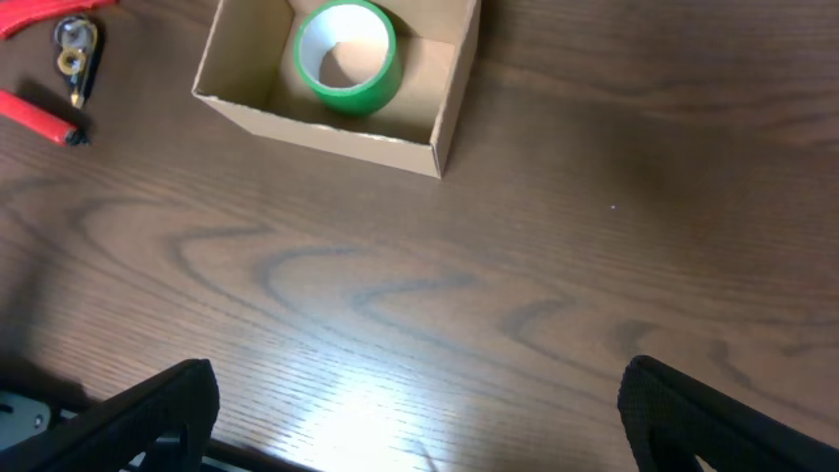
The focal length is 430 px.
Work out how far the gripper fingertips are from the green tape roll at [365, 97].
32.0 centimeters

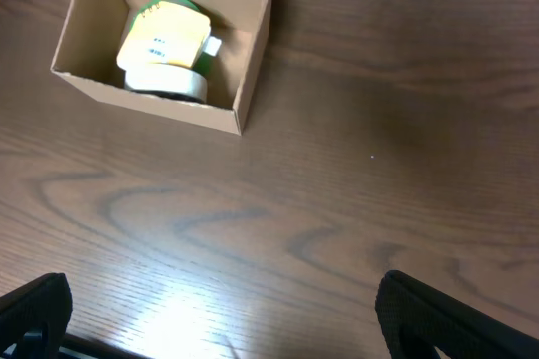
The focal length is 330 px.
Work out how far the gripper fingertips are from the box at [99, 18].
37.0 centimeters

